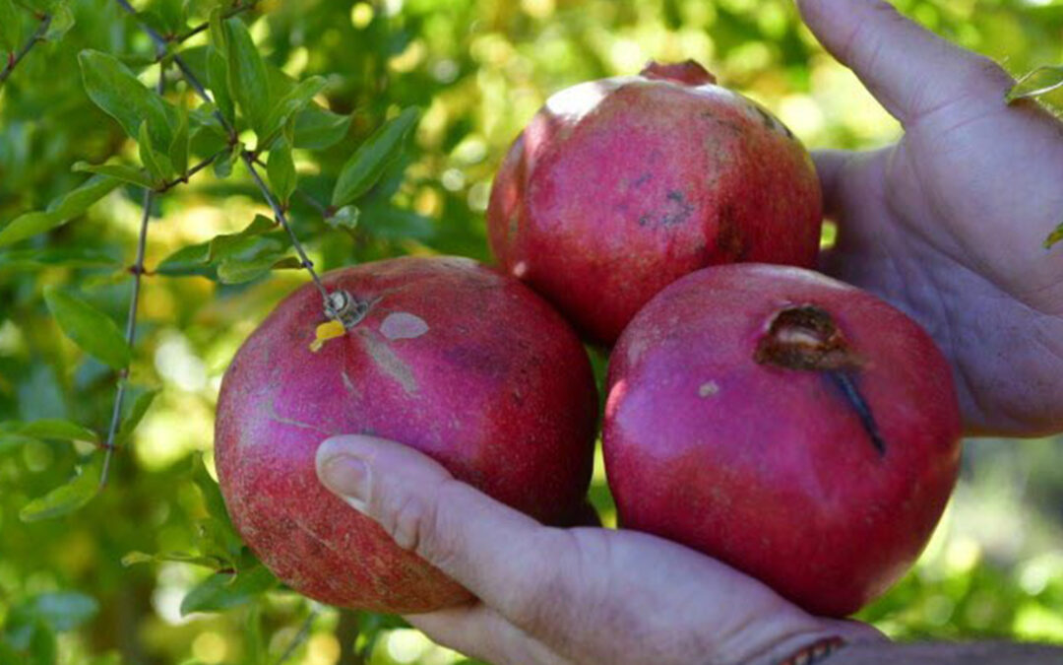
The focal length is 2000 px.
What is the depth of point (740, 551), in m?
0.483
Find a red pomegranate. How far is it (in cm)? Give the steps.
Position in the image: (412, 395)
Endpoints: (227, 503), (575, 334)
Span in the image = sqrt((575 - 227)^2 + (503 - 334)^2) = 387 px
Real span ≈ 10.0 cm
Depth = focal length * real span / span in the image = 2000 * 10.0 / 387 = 51.7 cm
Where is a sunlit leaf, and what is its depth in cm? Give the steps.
Position in the image: (247, 75)
Endpoints: (234, 17), (262, 135)
Span in the image = sqrt((262 - 234)^2 + (135 - 17)^2) = 121 px
Real span ≈ 3.1 cm
Depth = focal length * real span / span in the image = 2000 * 3.1 / 121 = 51.2 cm
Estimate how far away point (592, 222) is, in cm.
54.8
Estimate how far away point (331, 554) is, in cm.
51.5
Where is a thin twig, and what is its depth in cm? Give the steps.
Position in the image: (132, 317)
Endpoints: (103, 487), (163, 65)
Span in the image = sqrt((163 - 103)^2 + (487 - 65)^2) = 426 px
Real span ≈ 11.7 cm
Depth = focal length * real span / span in the image = 2000 * 11.7 / 426 = 54.9 cm
